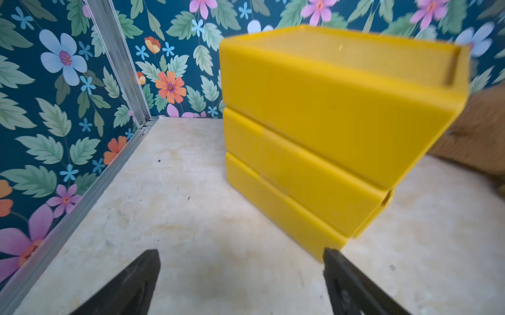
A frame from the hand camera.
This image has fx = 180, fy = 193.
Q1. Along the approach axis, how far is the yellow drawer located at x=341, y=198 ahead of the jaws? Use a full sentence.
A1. For the fingertips to be even with the yellow drawer located at x=341, y=198, the arm must advance 0.076 meters.

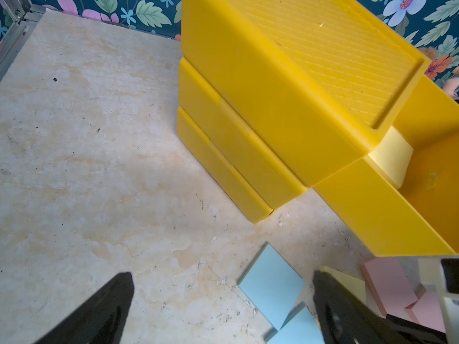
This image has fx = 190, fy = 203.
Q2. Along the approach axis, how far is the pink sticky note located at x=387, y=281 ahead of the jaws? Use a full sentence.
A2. For the fingertips to be even with the pink sticky note located at x=387, y=281, the arm must advance 0.157 meters.

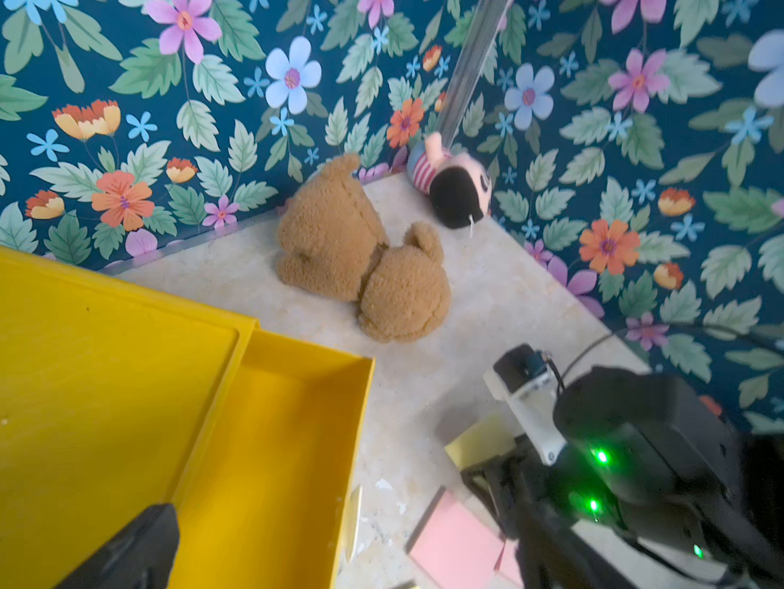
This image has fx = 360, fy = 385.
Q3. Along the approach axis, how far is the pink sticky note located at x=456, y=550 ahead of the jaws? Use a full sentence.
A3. For the fingertips to be even with the pink sticky note located at x=456, y=550, the arm must advance 0.176 meters.

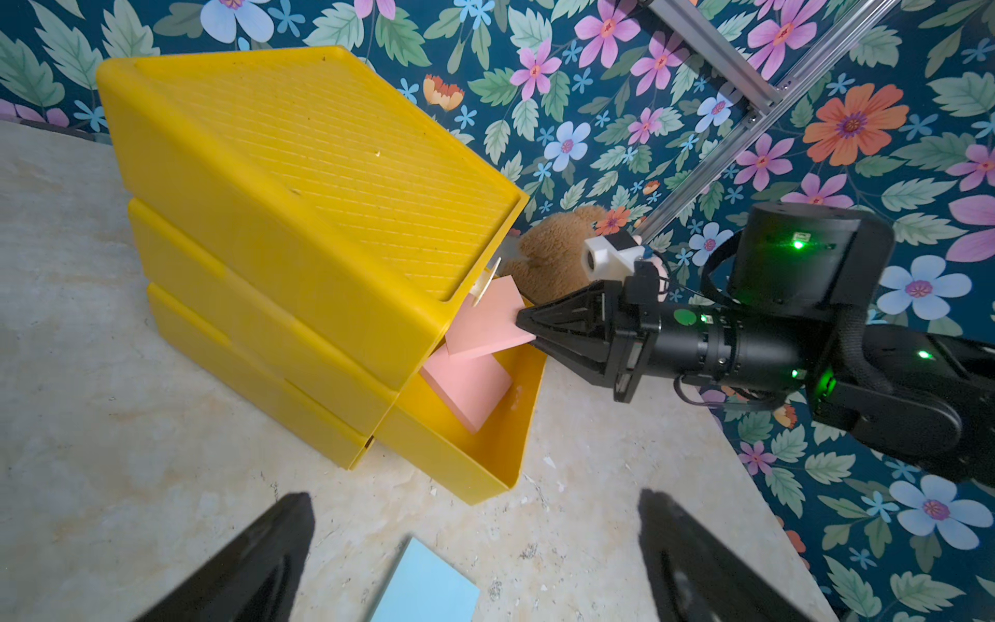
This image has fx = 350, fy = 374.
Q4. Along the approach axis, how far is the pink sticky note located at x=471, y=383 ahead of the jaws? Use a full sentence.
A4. For the fingertips to be even with the pink sticky note located at x=471, y=383, the arm must advance 0.207 meters.

